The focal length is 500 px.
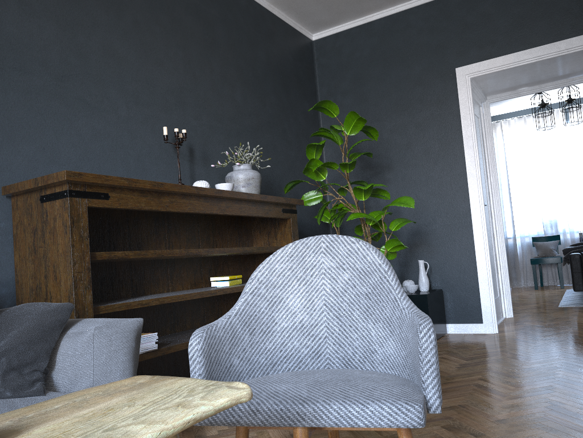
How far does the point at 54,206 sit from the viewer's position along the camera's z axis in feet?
6.88

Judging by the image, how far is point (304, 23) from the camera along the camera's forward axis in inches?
192

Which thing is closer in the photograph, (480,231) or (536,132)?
(480,231)

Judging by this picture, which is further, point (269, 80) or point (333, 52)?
point (333, 52)

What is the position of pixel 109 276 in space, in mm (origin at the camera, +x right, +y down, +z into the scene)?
(-951, 260, 2640)

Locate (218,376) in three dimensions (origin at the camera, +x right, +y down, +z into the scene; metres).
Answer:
(-0.20, 0.41, 1.40)

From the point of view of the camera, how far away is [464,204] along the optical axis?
4351 mm

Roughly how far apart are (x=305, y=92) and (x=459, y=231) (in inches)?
76.8

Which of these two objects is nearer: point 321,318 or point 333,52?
point 321,318

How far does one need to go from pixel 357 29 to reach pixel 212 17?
5.67 feet

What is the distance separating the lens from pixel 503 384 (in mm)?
2657

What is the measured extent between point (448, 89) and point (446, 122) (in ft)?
0.93

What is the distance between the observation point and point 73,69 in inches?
104

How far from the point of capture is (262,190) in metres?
4.06

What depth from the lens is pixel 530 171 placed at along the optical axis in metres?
8.24

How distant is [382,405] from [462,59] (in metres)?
3.96

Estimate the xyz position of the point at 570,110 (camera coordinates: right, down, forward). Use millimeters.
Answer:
(3741, -1564, 6777)

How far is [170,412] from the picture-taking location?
69 centimetres

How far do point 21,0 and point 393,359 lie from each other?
2.38 m

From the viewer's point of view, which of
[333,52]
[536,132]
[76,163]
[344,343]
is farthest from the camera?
[536,132]

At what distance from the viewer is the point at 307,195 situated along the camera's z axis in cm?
389

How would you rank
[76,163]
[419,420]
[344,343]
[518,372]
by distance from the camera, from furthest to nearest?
1. [518,372]
2. [76,163]
3. [344,343]
4. [419,420]

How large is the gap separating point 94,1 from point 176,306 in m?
1.79
